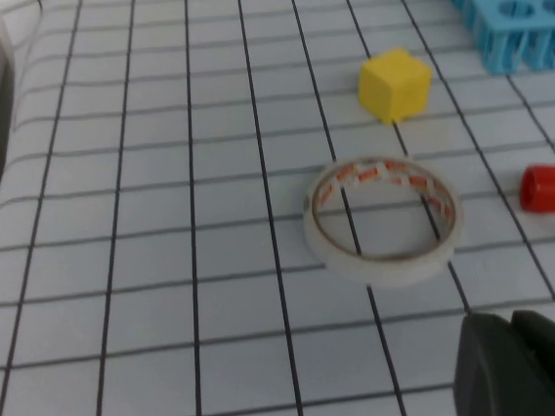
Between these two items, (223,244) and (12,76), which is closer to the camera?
(223,244)

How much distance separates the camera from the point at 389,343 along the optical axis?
321 millimetres

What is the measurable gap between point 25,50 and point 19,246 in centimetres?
30.3

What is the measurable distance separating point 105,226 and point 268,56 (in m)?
0.218

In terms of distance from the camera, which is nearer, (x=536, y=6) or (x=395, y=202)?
(x=395, y=202)

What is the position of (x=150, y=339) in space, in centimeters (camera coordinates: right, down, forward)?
(-7.0, 7.2, 32.9)

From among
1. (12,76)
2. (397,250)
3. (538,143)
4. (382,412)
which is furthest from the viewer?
(12,76)

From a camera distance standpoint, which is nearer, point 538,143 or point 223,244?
point 223,244

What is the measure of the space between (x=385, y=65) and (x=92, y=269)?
0.247 metres

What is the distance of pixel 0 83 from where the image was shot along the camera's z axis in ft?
2.074

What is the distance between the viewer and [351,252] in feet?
1.115

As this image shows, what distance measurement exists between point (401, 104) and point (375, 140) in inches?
1.25

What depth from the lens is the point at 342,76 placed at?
1.603ft

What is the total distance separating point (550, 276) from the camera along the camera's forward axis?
34.5cm

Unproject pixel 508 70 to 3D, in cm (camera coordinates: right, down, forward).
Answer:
(18.5, -11.0, 47.8)

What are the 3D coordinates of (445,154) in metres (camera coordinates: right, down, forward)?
(0.118, -0.038, 0.419)

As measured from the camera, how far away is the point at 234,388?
307 millimetres

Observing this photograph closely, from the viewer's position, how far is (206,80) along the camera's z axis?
495 mm

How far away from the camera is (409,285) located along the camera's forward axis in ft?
1.131

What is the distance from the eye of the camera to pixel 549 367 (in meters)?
0.092

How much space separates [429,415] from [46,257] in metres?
0.242

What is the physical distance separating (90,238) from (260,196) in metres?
0.113

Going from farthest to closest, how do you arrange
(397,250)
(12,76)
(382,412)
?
(12,76)
(397,250)
(382,412)
